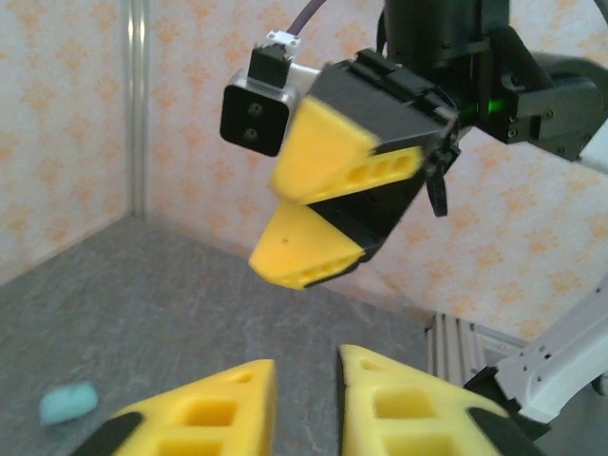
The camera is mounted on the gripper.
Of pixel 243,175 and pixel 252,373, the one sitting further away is pixel 243,175.
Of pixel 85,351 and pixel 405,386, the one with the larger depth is pixel 85,351.
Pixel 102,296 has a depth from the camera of 63.5 cm.
